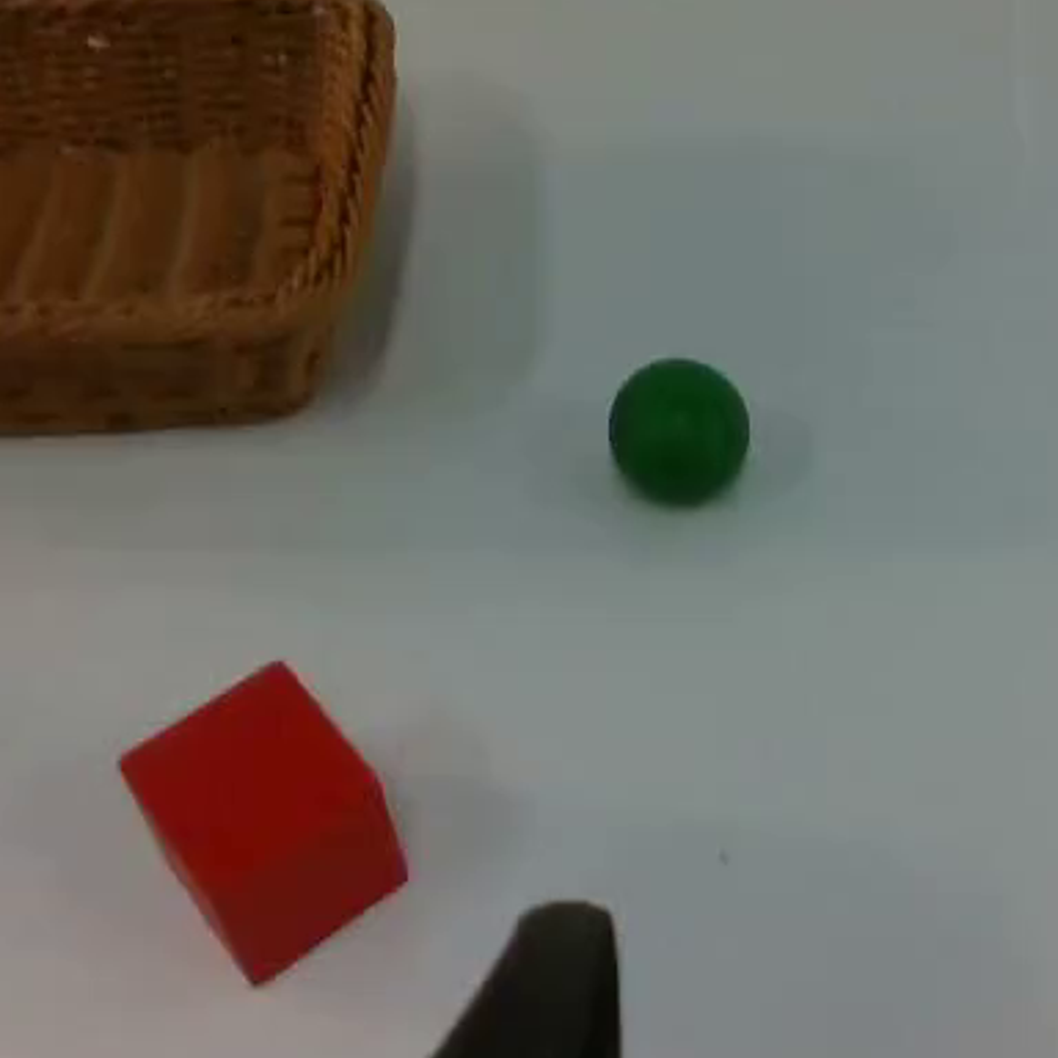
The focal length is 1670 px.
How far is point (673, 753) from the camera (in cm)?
47.0
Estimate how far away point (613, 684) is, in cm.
48.5
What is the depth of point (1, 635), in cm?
50.2
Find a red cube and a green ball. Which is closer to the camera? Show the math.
Red cube: pixel (263, 814), depth ≈ 40.4 cm
Green ball: pixel (676, 428), depth ≈ 50.3 cm
Comparison: 40.4 < 50.3
Closer: red cube
